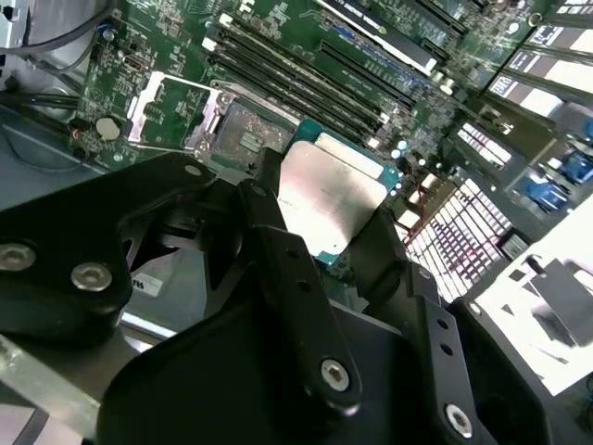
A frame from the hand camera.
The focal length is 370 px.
(1) What's the distance to the socket at (244, 133) from the camera position? Round it.
Solution: 32 cm.
(2) Estimate the camera's range to the cpu at (328, 191). Round it.
Solution: 14 cm.
(3) From where this photo was taken, how far away is point (330, 381)? Round it.
Solution: 6 cm.
(4) how far is the socket at (244, 133) from the cpu at (328, 191) in real life
Round it.
Solution: 19 cm.
(5) How far into the scene is point (185, 160), counting from the camera? Round it.
Solution: 11 cm.
(6) What's the spatial distance between point (258, 40) and point (128, 157)? Round it.
Solution: 16 cm.
